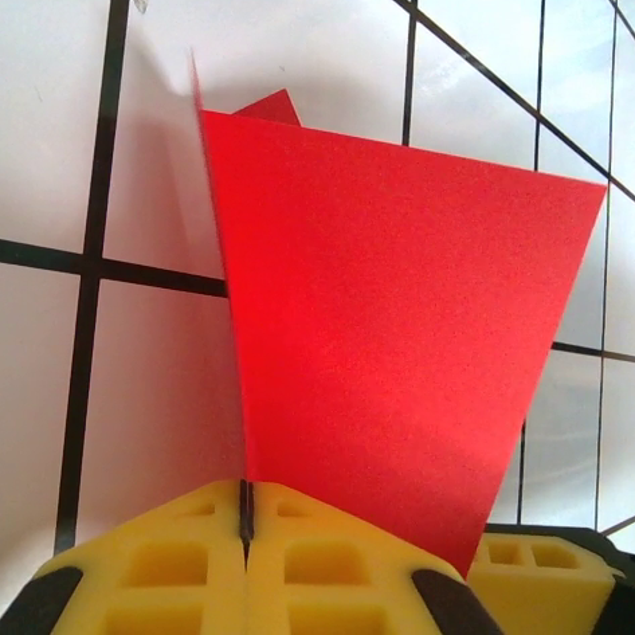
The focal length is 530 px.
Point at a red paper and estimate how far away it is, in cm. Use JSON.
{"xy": [400, 275], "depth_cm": 10.1}
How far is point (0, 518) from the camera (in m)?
0.091
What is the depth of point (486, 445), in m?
0.113
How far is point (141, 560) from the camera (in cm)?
7.1
